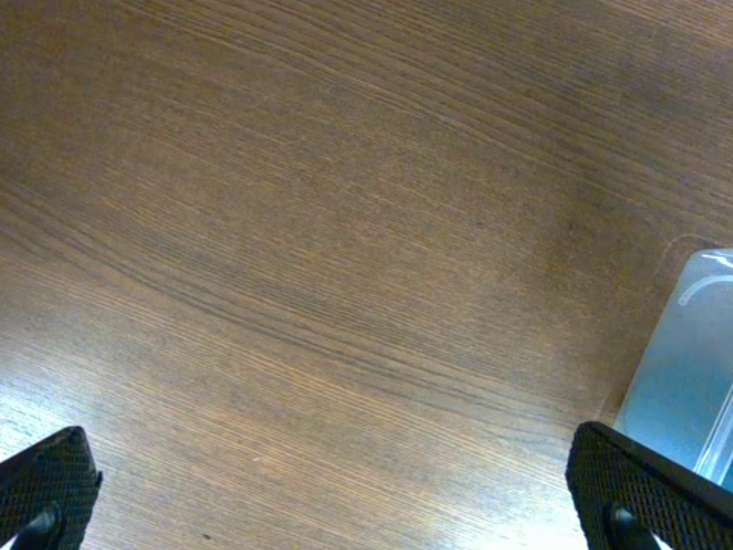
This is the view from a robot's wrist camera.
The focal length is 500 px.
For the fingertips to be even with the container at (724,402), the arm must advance 3.7 inches.
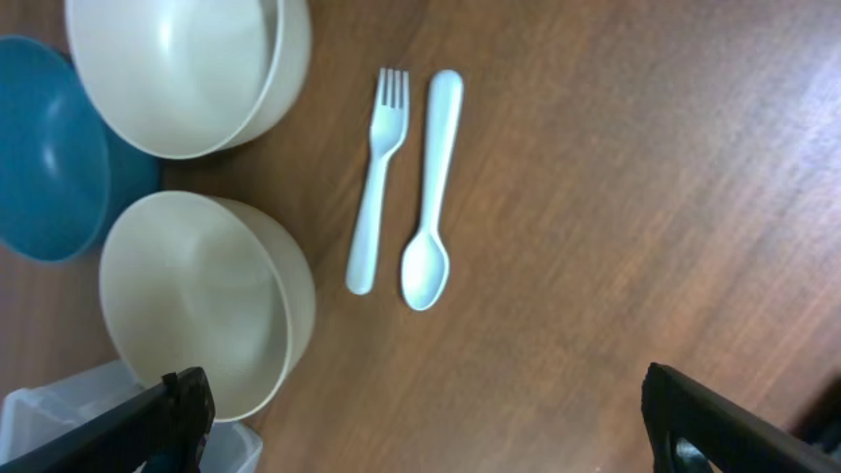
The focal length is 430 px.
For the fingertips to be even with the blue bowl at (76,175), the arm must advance 11.9 inches.
